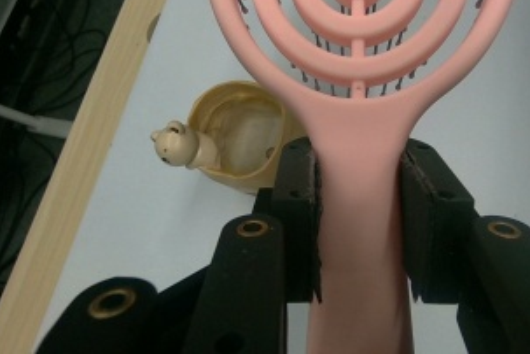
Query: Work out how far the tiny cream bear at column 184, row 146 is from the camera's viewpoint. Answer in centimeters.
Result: The camera is 22.9 cm from the tiny cream bear at column 184, row 146.
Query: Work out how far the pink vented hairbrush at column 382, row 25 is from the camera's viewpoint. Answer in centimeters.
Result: The camera is 7.9 cm from the pink vented hairbrush at column 382, row 25.
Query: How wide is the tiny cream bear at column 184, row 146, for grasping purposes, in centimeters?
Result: About 2.4 cm, judging by the image.
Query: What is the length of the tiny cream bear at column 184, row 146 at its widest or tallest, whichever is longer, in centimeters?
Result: Around 3.6 cm, longest side.
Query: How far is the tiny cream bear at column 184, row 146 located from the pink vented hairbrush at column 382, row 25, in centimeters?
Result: 18.0 cm
